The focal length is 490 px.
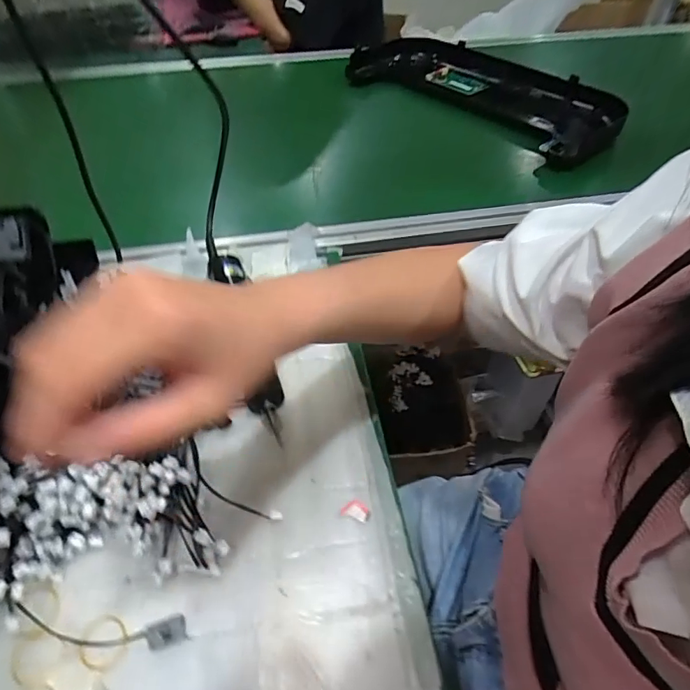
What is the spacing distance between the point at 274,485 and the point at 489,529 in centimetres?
23.1

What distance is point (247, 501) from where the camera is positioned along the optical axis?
1.232ft

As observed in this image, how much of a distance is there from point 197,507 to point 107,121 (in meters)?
1.102

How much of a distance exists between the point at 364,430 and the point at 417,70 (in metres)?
0.810

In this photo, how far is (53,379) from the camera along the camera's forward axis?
0.189 metres

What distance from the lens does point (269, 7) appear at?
109.0 cm

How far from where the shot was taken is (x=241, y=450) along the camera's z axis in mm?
397

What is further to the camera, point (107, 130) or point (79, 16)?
point (107, 130)

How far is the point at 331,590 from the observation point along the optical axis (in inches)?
13.40

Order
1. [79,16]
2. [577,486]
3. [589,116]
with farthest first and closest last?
[79,16]
[589,116]
[577,486]

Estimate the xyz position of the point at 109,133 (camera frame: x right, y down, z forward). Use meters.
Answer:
(-0.569, -0.510, 1.188)

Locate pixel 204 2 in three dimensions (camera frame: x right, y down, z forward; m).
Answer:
(-0.356, -0.871, 1.252)

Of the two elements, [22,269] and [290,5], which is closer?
[22,269]

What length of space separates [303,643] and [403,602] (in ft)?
0.235

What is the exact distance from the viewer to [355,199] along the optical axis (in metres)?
1.006

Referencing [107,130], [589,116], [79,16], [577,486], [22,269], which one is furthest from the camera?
[107,130]

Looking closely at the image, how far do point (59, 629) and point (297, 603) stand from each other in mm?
157

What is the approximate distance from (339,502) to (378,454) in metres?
0.055

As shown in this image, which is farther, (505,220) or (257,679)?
(505,220)

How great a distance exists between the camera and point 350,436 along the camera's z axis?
0.426 m

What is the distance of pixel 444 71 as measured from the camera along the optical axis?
899 millimetres

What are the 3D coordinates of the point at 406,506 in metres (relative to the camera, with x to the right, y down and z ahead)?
(0.071, 0.187, 0.570)

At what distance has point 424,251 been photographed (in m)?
0.396
